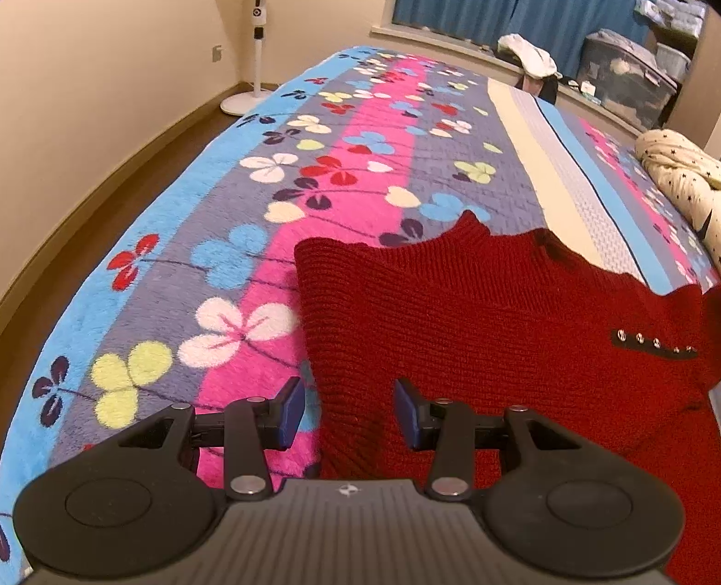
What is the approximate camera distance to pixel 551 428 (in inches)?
3.07

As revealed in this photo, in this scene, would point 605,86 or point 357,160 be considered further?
point 605,86

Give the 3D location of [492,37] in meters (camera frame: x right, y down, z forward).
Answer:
(0.890, -1.719, 1.695)

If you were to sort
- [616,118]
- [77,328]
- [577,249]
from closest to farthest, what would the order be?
[77,328], [577,249], [616,118]

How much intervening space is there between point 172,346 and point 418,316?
0.173m

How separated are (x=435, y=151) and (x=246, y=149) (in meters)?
0.280

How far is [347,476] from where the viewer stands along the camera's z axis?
6.13 inches

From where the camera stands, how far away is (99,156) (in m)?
0.895

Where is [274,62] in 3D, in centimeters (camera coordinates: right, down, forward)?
(-46.7, -128.8, 155.3)

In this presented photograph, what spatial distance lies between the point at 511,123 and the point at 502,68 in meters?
1.138

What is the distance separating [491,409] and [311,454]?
113mm

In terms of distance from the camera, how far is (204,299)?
242 millimetres

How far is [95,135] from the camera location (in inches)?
32.91

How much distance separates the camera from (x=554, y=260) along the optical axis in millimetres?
326

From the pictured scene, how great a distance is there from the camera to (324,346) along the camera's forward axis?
0.663 ft

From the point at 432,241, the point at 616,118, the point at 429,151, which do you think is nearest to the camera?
the point at 432,241

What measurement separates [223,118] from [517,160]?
150.6 cm

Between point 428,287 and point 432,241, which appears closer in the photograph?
point 428,287

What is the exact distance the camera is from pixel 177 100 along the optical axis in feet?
4.018

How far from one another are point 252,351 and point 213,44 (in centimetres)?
179.9

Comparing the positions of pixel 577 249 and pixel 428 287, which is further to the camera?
pixel 577 249

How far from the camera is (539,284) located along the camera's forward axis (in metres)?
0.294

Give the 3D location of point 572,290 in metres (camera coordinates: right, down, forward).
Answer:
(0.215, -0.004, 0.300)
